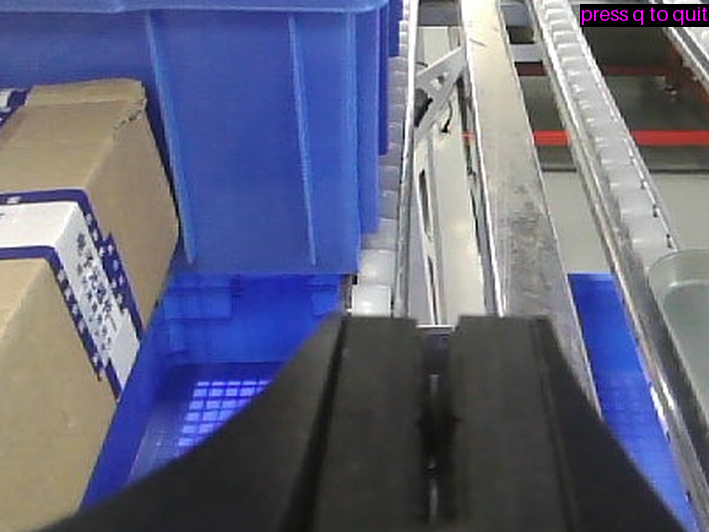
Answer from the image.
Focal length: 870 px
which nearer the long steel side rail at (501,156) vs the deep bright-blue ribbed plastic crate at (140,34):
the deep bright-blue ribbed plastic crate
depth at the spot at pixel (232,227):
47.0 cm
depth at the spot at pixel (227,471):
8.3 cm
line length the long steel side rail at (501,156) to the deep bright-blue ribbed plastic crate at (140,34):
26.5 cm
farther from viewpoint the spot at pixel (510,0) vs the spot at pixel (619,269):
the spot at pixel (510,0)
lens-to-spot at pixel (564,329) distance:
39.6 cm
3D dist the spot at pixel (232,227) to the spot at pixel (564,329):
18.4 cm
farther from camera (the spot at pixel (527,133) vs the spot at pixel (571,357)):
the spot at pixel (527,133)
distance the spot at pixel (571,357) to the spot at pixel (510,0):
79.1 cm
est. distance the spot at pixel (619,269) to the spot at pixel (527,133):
15.9 cm
